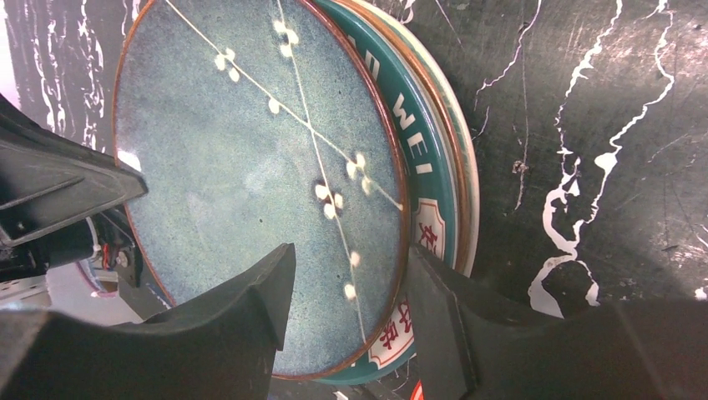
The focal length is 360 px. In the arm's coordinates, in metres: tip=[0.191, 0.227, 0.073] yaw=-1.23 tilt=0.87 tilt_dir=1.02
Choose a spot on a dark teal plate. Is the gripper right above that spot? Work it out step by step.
Dark teal plate: pixel (271, 170)
Spot straight below the gripper: (356, 237)
Gap right in the picture: about -0.059 m
Gap up in the picture: about 0.024 m
Picture right, in the arm's axes = (cos(yaw), sin(yaw)) = (cos(-1.23), sin(-1.23)) = (0.334, -0.942)
Picture up, in the arm's axes = (-sin(yaw), cos(yaw)) = (0.942, 0.334)
Move = gap right * picture right + gap up * picture up = -0.059 * (0.334, -0.942) + 0.024 * (0.942, 0.334) = (0.003, 0.064) m
New position = tip + move = (0.191, 0.227) + (0.003, 0.064) = (0.194, 0.291) m
Distance to move = sqrt(0.003^2 + 0.064^2) = 0.064 m
Lined up (within 0.02 m)? 0.064 >= 0.02, so no
